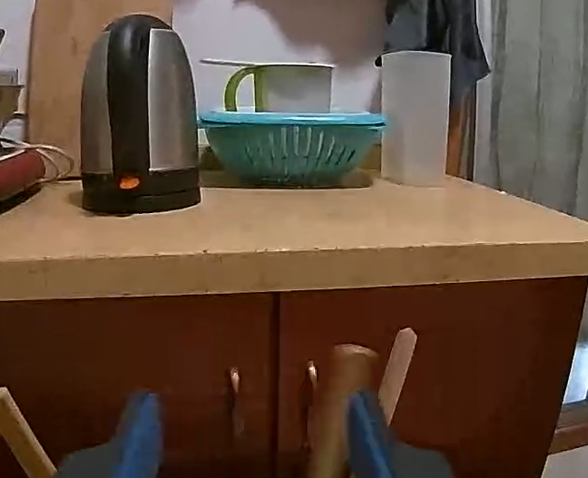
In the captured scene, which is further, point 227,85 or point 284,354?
point 227,85

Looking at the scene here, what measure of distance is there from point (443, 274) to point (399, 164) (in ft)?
1.289

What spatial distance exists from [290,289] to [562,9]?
1.382 m

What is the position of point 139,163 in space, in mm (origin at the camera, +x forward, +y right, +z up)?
(600, -170, 85)

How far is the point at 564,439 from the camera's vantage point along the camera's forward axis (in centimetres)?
148.7

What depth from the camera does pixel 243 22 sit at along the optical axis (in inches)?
38.61

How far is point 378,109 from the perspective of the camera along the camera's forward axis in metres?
1.066

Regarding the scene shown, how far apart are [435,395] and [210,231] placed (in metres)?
0.293

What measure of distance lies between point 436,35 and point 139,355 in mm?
782

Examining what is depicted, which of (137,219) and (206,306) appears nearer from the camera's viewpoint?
(206,306)

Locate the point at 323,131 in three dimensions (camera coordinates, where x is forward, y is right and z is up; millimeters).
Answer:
(757, 41, 146)

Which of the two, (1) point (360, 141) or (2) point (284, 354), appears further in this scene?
(1) point (360, 141)

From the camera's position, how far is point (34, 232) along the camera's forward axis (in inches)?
21.10

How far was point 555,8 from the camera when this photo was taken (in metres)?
1.380

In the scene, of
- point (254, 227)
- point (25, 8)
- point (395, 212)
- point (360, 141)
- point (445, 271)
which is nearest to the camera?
point (445, 271)

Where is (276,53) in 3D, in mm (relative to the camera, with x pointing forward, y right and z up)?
(1006, -30, 346)

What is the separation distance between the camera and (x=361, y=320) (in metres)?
0.530

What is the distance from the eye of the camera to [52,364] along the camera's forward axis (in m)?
0.478

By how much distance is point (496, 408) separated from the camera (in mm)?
600

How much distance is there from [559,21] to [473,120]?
53.5cm

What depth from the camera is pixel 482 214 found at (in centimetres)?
66.6

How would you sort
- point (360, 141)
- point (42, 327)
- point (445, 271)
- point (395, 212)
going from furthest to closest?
point (360, 141) > point (395, 212) > point (445, 271) > point (42, 327)

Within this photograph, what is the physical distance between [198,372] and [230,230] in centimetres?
14.2
